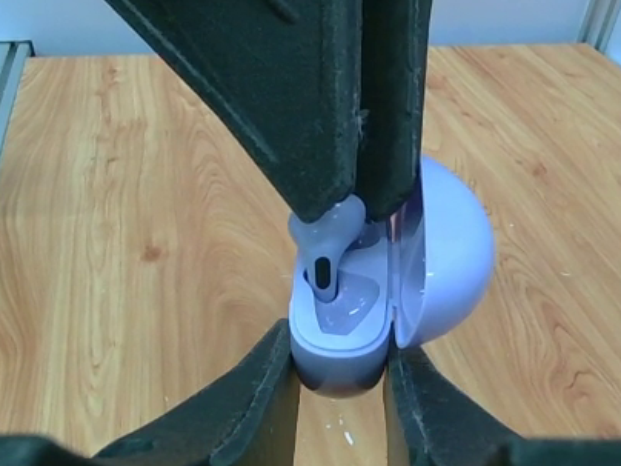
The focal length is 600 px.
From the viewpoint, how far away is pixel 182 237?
45.1cm

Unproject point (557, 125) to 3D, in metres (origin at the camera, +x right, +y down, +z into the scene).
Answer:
(0.262, -0.114, 0.617)

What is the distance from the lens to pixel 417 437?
0.255 ft

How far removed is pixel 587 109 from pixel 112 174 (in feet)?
1.65

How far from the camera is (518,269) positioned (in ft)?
1.43

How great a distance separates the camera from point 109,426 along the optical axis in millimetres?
326

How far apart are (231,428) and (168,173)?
452mm

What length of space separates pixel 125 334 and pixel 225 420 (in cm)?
30.9

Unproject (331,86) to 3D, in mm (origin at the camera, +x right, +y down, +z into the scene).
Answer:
(4, -26, 109)

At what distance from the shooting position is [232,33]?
4.67 inches

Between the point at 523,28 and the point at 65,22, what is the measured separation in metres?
0.58

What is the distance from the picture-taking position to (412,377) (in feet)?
0.34

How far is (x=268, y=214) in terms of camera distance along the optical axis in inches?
18.72

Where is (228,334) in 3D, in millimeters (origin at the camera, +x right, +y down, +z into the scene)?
(-51, 64, 378)

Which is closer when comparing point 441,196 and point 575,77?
point 441,196

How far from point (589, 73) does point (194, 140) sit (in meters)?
0.50

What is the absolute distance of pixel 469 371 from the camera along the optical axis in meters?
0.36

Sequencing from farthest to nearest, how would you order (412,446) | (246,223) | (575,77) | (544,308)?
1. (575,77)
2. (246,223)
3. (544,308)
4. (412,446)

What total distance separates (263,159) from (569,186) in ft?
1.57

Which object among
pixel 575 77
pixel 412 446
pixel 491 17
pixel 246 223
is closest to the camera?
pixel 412 446

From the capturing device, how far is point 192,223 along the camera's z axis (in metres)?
0.46

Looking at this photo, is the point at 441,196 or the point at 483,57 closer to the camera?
the point at 441,196

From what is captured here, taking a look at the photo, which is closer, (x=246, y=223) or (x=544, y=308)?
(x=544, y=308)
